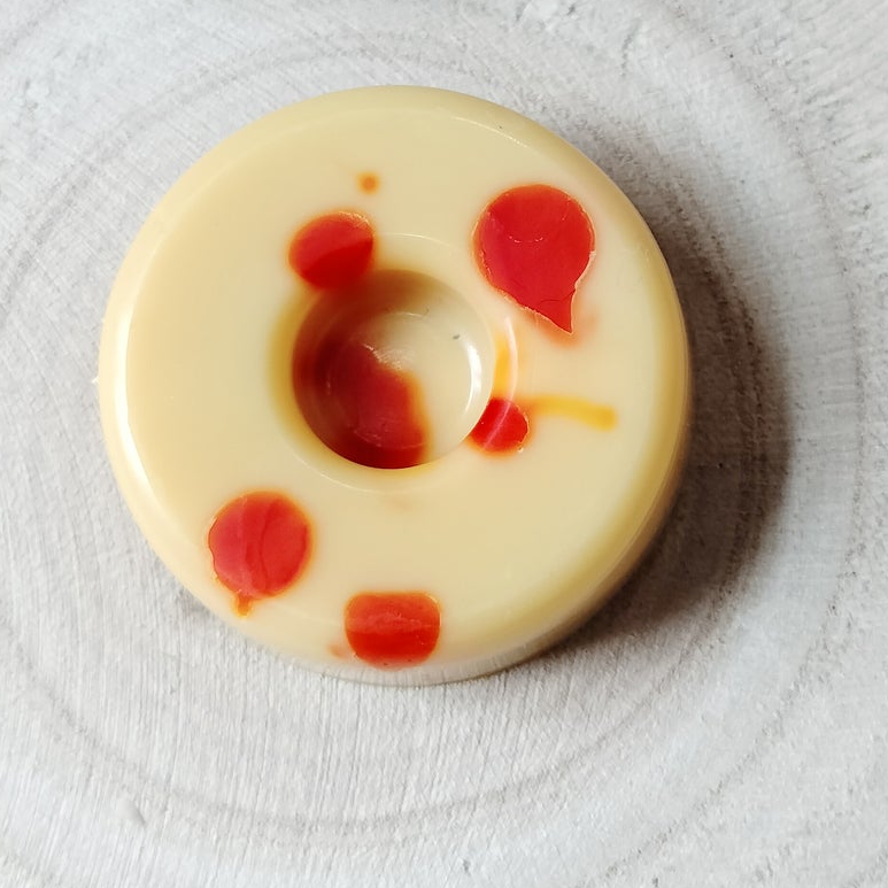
How far from the camera would you say the cream colored wax donut is? Answer in millimetres. Roughly is fine. Approximately 178 millimetres
Along the viewing direction, how far away is the spot at pixel 9,633? Answer in millimetres. Roughly is fine. Approximately 177 millimetres
Please report the distance between the lens and the spot at pixel 483,321. Answer in millimetres. Roughly is fine. Approximately 172 millimetres
From where this photo was taken, how far away is the spot at pixel 520,324? Answer in millimetres. Roughly is fine. Approximately 170 millimetres
What's the camera depth reading for the spot at pixel 256,604? Answer in millimetres. Roughly is fine. Approximately 167 millimetres
